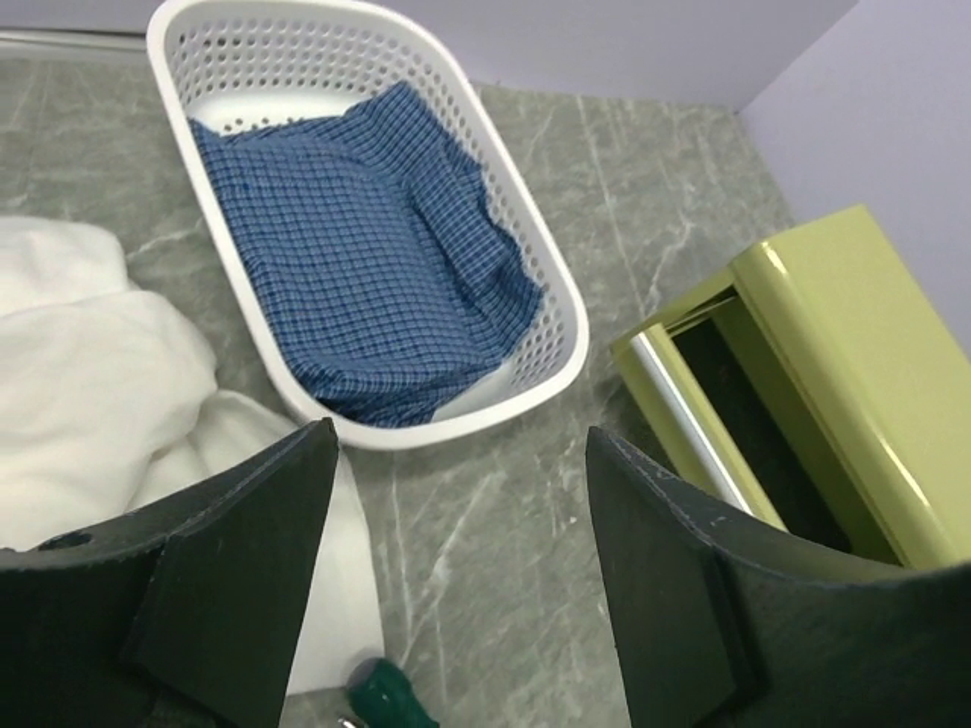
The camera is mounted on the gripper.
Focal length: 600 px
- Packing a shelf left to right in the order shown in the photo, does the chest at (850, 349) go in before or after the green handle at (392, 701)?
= after
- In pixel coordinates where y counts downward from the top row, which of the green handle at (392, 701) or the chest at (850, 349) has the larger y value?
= the green handle
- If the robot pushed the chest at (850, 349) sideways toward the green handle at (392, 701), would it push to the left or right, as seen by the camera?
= left
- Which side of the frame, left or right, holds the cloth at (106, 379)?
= left
